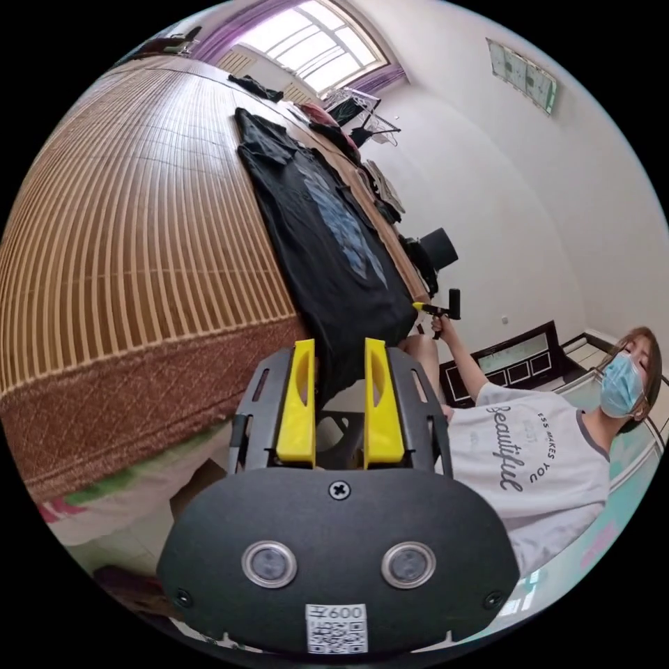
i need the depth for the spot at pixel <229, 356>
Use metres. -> 0.153 m.
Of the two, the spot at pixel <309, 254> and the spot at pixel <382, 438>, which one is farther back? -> The spot at pixel <309, 254>.
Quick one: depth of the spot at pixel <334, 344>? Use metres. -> 0.268 m.
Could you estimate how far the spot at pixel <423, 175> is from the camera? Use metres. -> 2.727 m.
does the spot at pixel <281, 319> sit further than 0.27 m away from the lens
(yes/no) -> No.
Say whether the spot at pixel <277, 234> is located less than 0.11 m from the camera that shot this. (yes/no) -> No.
